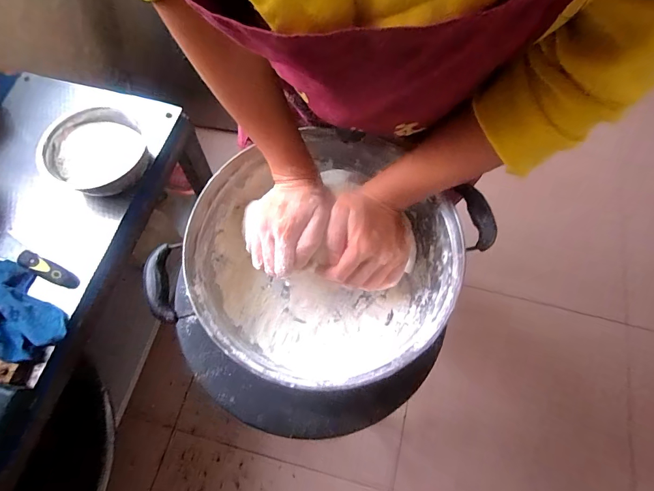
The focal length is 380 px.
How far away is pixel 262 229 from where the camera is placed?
1.259 feet

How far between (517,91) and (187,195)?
1.007 m

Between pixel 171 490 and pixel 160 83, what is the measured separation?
3.921ft

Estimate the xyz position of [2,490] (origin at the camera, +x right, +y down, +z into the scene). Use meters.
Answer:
(-0.476, 0.360, 0.565)

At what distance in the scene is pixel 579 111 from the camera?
0.764 feet

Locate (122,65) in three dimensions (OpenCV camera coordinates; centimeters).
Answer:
(-62.2, -54.8, 117.2)

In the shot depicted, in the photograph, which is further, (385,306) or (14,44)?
(14,44)

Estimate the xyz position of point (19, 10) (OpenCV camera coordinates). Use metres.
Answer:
(-0.740, -0.565, 0.927)

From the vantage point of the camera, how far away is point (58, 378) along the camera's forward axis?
617 mm

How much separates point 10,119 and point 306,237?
797 mm

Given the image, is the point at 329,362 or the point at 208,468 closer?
the point at 329,362

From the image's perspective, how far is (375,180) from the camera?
0.409 metres

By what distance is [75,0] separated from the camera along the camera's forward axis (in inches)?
41.08

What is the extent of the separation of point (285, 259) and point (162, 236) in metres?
0.662

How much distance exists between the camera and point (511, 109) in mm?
254

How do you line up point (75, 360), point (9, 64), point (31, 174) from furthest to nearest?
point (9, 64) > point (31, 174) > point (75, 360)

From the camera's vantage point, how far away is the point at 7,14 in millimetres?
905

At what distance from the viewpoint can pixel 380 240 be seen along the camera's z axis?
0.381 metres

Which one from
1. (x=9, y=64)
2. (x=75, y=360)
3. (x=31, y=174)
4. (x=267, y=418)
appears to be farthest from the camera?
(x=9, y=64)

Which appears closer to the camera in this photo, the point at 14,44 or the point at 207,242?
the point at 207,242

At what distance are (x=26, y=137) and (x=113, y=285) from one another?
37.1 centimetres

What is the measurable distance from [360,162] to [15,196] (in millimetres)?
697

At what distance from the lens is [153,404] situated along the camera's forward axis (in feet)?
3.298
